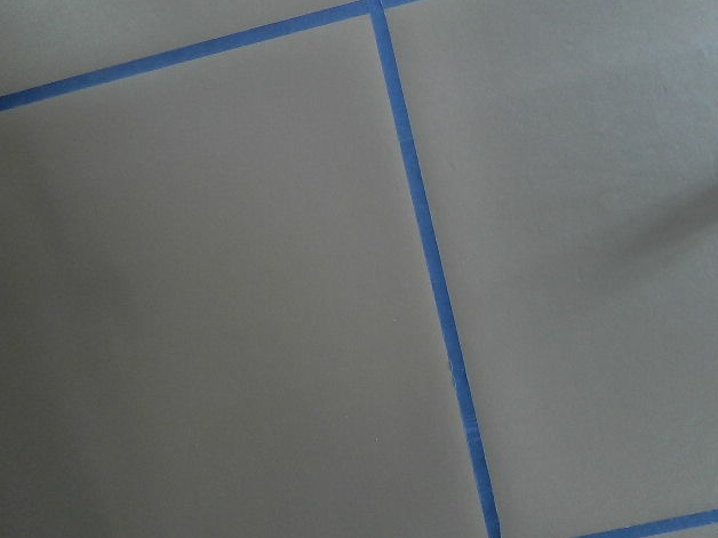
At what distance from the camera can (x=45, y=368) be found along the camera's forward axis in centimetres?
38.4

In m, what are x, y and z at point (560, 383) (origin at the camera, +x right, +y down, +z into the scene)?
(0.140, 0.079, 0.368)

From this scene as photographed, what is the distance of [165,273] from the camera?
376mm

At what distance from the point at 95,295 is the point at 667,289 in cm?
39.8

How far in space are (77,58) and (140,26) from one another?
0.050 meters

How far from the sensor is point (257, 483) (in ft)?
1.251

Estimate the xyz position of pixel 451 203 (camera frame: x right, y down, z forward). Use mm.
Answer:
(63, -45, 365)

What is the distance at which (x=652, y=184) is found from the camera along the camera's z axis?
0.358 metres

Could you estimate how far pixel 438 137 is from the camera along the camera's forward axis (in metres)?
0.363

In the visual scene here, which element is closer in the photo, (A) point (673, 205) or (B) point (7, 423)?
(A) point (673, 205)

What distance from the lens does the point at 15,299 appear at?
38.2 centimetres

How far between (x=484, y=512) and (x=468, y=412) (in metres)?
0.073

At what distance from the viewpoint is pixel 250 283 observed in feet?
1.228

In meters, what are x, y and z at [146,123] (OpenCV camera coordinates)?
(-0.148, -0.101, 0.372)

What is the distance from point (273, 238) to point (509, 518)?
0.258 meters

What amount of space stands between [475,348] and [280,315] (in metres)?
0.138

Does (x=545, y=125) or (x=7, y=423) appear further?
(x=7, y=423)

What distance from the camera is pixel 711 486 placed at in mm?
367

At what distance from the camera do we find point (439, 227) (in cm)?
36.6

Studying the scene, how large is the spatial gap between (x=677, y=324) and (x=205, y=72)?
0.367 metres
